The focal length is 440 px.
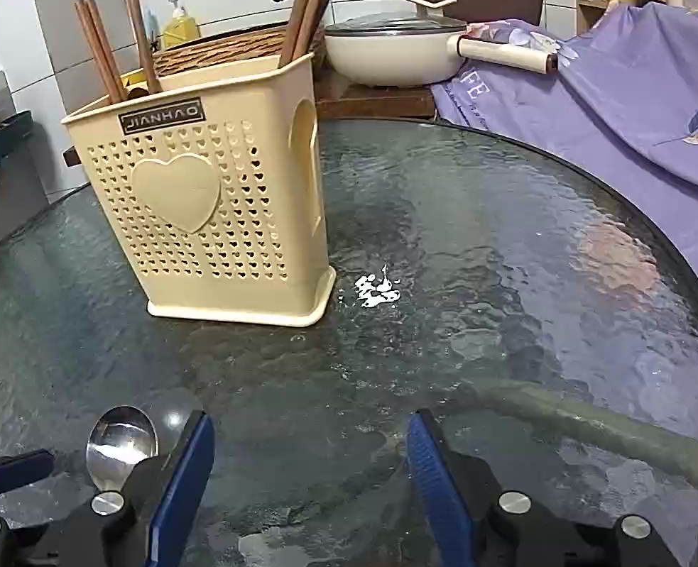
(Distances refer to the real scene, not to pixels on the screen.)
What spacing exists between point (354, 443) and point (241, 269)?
12.3 cm

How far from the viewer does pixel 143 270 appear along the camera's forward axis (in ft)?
0.916

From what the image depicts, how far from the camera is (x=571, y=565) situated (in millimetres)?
62

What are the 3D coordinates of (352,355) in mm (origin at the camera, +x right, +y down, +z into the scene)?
(2, 43, 257)

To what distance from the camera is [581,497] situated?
16.8 centimetres

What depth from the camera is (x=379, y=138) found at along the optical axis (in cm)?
55.5

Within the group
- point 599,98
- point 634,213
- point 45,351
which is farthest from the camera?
point 599,98

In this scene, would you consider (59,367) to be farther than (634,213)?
No

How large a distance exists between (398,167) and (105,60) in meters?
0.322

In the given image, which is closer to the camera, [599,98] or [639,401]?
[639,401]

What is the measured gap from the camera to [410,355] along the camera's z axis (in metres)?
0.253

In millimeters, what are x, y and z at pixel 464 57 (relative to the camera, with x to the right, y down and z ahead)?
(221, -420, 717)

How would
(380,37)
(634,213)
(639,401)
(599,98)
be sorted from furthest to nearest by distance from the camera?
(380,37), (599,98), (634,213), (639,401)

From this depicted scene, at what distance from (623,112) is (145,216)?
28.10 inches

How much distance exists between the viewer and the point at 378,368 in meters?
0.247

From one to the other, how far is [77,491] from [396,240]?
0.954 ft

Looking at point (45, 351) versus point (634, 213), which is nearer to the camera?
point (45, 351)

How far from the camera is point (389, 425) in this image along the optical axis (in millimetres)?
215

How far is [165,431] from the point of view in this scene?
0.722 feet

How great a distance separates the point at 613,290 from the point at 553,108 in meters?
0.493

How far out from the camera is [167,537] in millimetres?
69

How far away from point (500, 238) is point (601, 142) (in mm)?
423

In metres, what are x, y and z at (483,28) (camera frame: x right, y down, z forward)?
(0.280, -0.514, 0.744)
